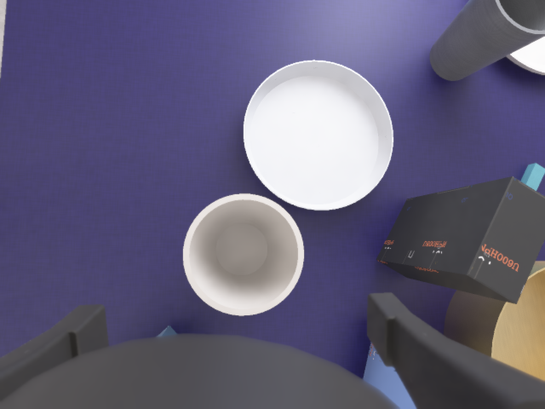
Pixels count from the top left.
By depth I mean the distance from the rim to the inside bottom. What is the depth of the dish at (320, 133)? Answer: 1.8 cm
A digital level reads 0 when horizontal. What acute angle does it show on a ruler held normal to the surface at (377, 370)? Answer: 18°
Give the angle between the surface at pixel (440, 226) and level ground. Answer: 90°
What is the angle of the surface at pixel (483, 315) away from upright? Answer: 3°
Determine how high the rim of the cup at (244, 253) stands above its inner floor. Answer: 7.9 cm
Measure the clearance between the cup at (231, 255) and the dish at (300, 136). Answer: 2.4 cm
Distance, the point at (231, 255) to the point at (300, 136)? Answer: 13.4 cm
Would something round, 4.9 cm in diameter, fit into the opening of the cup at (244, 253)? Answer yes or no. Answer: Yes
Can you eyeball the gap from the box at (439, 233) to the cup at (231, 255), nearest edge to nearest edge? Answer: 9.0 cm
